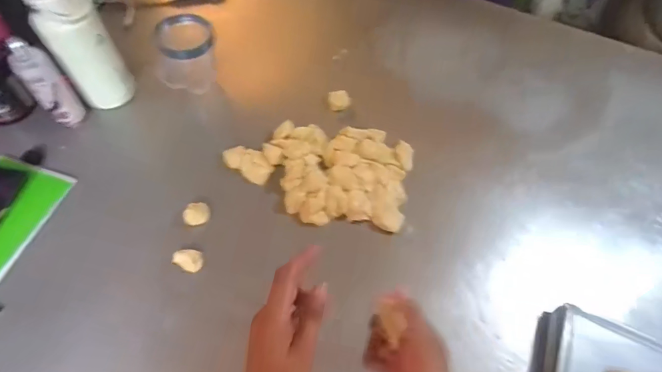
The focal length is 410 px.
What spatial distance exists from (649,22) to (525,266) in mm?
1851

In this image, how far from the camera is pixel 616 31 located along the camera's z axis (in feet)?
6.897

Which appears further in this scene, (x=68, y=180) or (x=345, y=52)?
(x=345, y=52)

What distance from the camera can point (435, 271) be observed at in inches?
26.81

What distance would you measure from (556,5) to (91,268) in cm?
185.2

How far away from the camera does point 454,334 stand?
0.658 m

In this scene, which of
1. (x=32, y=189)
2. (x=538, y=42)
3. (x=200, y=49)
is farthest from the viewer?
(x=538, y=42)

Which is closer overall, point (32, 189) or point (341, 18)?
point (32, 189)

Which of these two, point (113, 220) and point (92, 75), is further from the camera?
point (113, 220)

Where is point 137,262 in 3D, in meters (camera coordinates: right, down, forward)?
(-0.402, 0.159, 0.855)

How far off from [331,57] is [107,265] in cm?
65.3

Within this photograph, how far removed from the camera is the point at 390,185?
2.445 ft

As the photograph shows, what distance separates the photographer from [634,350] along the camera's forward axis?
1.957 feet

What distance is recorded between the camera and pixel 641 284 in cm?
69.3

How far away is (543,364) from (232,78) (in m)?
0.800

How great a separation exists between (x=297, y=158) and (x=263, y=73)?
30.9 cm

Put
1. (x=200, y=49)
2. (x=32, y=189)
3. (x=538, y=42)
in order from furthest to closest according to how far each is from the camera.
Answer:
(x=538, y=42) → (x=200, y=49) → (x=32, y=189)

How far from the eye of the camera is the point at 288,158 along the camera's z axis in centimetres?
73.7

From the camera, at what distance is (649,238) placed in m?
0.723

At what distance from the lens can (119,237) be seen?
83.3 centimetres

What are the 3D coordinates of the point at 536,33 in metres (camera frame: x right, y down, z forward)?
(0.475, -0.353, 0.938)

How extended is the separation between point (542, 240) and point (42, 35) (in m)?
0.917

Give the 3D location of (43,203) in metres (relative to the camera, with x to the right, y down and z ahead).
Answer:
(-0.476, 0.028, 0.681)
